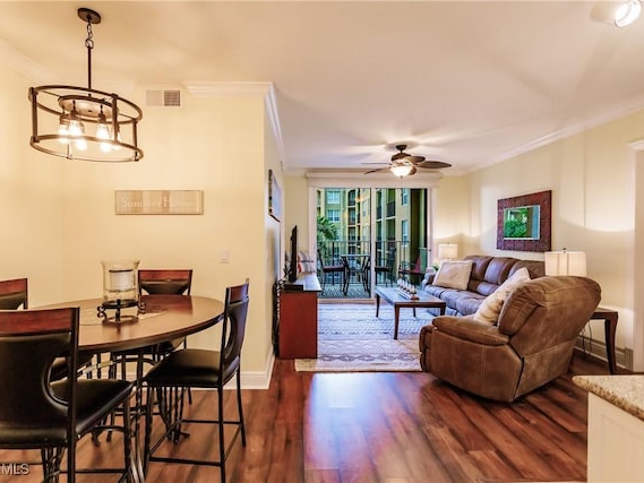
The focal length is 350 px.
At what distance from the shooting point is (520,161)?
5148 millimetres

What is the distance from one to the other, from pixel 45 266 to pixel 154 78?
176 cm

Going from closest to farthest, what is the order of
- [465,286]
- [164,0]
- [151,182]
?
[164,0] → [151,182] → [465,286]

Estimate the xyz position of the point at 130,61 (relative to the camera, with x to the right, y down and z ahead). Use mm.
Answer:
(-1429, -1344, 2556)

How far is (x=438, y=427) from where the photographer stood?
94.9 inches

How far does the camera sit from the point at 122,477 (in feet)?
5.39

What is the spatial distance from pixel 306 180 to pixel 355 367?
4085 millimetres

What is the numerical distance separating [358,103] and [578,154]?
2.73 meters

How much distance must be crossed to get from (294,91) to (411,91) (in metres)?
1.04

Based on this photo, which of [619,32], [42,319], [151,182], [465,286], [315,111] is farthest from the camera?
[465,286]

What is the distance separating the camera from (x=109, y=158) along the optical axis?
117 inches

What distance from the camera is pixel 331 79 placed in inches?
113

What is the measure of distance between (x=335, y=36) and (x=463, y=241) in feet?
17.9

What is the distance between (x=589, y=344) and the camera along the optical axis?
388 cm

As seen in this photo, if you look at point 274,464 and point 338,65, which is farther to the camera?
point 338,65

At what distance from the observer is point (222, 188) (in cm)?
300

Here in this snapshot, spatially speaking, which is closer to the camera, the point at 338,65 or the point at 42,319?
the point at 42,319

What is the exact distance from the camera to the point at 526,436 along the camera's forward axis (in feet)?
7.57

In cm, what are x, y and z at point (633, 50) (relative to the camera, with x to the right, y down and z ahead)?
(217, -134, 248)

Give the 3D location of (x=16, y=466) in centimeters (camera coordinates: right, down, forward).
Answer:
(-172, 127, 191)

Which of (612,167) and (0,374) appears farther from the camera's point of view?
(612,167)

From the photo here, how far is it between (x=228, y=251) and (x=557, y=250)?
4005mm

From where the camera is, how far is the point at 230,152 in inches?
118
